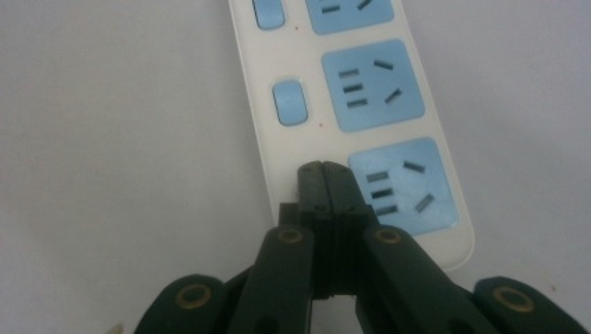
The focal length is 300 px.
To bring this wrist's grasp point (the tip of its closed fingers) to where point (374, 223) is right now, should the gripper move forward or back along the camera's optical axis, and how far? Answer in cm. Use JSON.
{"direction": "back", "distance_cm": 3.4}

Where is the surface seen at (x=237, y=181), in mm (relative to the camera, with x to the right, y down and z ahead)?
(-27, 7, 142)

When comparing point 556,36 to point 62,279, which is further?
point 556,36

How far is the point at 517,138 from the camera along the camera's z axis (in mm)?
145

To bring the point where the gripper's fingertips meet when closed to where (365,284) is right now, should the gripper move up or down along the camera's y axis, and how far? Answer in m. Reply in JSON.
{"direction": "down", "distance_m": 0.021}

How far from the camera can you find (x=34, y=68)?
15.2cm

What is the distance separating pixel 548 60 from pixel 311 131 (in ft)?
0.439

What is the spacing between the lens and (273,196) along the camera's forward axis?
104 mm

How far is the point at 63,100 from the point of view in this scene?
0.487 feet

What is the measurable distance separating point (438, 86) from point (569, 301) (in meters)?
0.112

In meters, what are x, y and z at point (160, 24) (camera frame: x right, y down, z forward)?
(-0.069, -0.074, 0.156)

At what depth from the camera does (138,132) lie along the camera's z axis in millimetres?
146

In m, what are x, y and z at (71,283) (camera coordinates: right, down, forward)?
(-0.099, 0.052, 0.133)

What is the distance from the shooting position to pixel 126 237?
13.7 cm

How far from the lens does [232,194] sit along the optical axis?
14.1cm

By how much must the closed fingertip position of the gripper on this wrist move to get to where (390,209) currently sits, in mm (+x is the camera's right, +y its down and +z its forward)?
(26, 9, -3)

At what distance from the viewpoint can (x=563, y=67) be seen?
0.152m

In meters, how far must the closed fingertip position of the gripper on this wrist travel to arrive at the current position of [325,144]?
0.015

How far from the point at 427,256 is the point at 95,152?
0.149m

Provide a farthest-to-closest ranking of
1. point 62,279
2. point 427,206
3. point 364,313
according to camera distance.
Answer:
point 62,279
point 427,206
point 364,313

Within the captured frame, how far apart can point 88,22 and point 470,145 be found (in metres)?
0.203

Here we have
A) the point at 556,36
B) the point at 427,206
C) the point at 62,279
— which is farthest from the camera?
the point at 556,36

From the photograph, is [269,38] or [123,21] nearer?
[269,38]

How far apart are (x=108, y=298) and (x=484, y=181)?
0.179 meters

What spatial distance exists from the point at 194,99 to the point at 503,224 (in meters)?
0.157

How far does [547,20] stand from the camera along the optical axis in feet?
0.512
